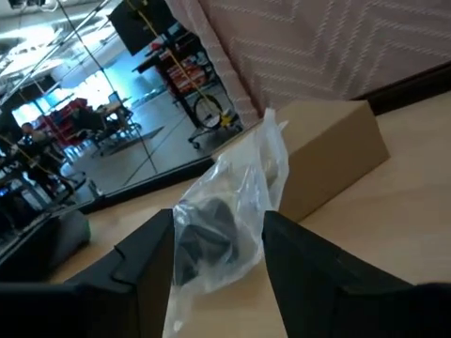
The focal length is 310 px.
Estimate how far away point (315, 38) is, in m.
0.815
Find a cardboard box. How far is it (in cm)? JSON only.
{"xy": [332, 136], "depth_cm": 22.1}
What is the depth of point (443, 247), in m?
0.155
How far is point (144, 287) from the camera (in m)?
0.064
